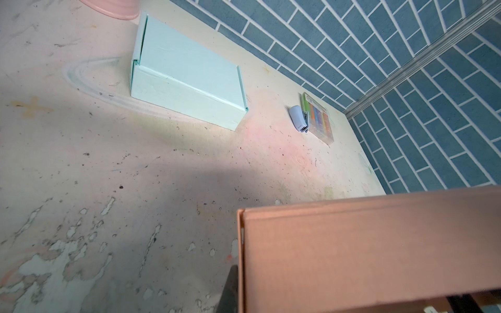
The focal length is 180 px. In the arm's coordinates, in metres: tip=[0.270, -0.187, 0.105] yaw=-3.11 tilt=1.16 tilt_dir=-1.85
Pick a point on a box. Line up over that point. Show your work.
Box: pixel (183, 78)
Going straight down, the gripper lands at: (242, 272)
Offset right in the picture ≈ -0.051 m
Offset up in the picture ≈ 0.203 m
Picture right, in the arm's axes = (cos(yaw), sin(yaw)) = (cos(-3.11), sin(-3.11)) = (-1.000, -0.032)
Picture up, in the arm's axes = (-sin(yaw), cos(yaw)) = (0.032, -1.000)
Move = offset right × picture right + offset up × picture up = -0.051 × (-1.000, -0.032) + 0.203 × (0.032, -1.000) = (0.057, -0.201) m
Goal = tip + move = (0.270, -0.187) + (0.057, -0.201) = (0.327, -0.388) m
Distance to move = √(0.057² + (-0.201)²) = 0.209 m
Lined up before the move (within 0.02 m)? 0.209 ≥ 0.02, so no
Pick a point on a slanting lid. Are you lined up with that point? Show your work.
Slanting lid: pixel (176, 56)
Going straight down, the gripper lands at: (242, 272)
Offset right in the picture ≈ -0.067 m
Offset up in the picture ≈ 0.235 m
Picture right, in the arm's axes = (cos(yaw), sin(yaw)) = (cos(-3.11), sin(-3.11)) = (-1.000, -0.032)
Picture up, in the arm's axes = (-sin(yaw), cos(yaw)) = (0.032, -1.000)
Move = offset right × picture right + offset up × picture up = -0.067 × (-1.000, -0.032) + 0.235 × (0.032, -1.000) = (0.075, -0.233) m
Goal = tip + move = (0.270, -0.187) + (0.075, -0.233) = (0.345, -0.420) m
Distance to move = √(0.075² + (-0.233)²) = 0.245 m
Lined up (within 0.02 m)? 0.245 ≥ 0.02, so no
